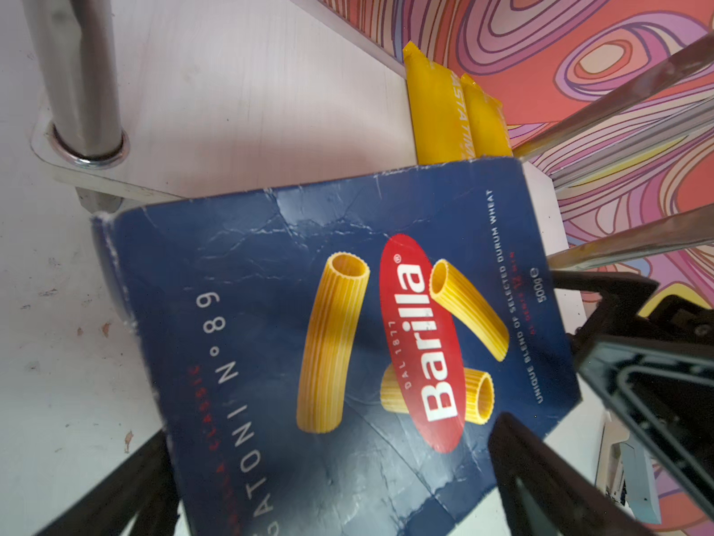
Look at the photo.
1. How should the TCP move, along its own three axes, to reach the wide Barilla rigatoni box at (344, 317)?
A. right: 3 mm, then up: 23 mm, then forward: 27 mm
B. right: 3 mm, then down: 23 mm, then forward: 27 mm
A.
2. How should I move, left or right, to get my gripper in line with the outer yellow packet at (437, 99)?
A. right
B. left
A.
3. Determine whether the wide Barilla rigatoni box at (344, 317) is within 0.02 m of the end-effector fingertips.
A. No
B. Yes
A.
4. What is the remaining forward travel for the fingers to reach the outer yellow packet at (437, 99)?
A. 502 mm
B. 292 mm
B.
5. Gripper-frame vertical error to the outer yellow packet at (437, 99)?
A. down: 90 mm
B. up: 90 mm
B.
